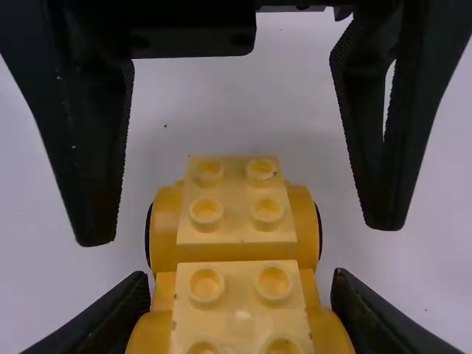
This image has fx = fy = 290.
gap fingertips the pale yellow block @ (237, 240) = 0.024 meters
